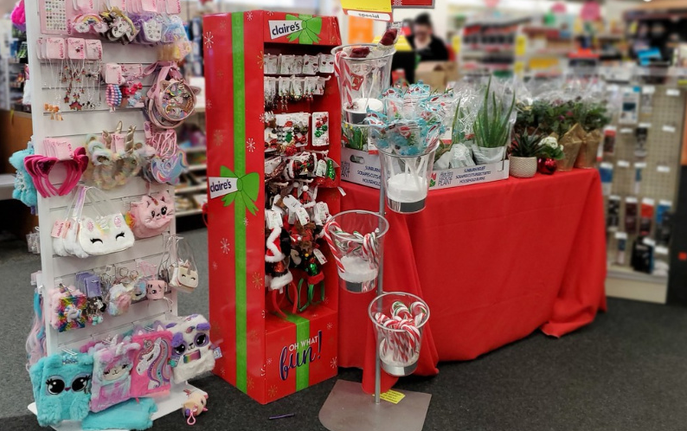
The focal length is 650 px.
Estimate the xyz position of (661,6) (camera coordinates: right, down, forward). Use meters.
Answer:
(4.69, -3.09, 9.67)

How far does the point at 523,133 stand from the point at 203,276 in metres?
2.22

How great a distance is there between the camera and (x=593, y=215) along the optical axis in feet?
12.1

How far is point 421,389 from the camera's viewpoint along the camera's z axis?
296 cm

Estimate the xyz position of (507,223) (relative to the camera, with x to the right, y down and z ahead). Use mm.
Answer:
(801, 39, 3213)

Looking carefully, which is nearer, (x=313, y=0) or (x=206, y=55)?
(x=206, y=55)

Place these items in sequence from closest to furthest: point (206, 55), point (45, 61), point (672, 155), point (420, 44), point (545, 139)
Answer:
point (45, 61) → point (206, 55) → point (545, 139) → point (672, 155) → point (420, 44)

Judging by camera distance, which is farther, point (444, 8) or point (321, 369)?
point (444, 8)

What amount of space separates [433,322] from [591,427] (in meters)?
0.77

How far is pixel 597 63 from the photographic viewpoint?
6.89 m

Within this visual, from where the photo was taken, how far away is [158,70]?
256cm

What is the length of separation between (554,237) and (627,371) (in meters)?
0.74

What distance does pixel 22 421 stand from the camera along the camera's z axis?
2566 mm

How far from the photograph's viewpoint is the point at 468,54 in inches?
359

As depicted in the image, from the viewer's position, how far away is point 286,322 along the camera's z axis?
283 centimetres

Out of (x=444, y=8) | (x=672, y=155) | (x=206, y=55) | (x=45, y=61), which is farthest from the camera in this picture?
(x=444, y=8)

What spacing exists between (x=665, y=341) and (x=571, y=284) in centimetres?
57

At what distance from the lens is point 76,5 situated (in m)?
2.29

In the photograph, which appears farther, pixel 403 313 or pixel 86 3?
pixel 403 313

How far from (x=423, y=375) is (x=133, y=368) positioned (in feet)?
4.23

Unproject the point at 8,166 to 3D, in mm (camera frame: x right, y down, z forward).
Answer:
(-2554, -372, 4866)

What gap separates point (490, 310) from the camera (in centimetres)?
326

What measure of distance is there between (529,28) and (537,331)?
629 cm
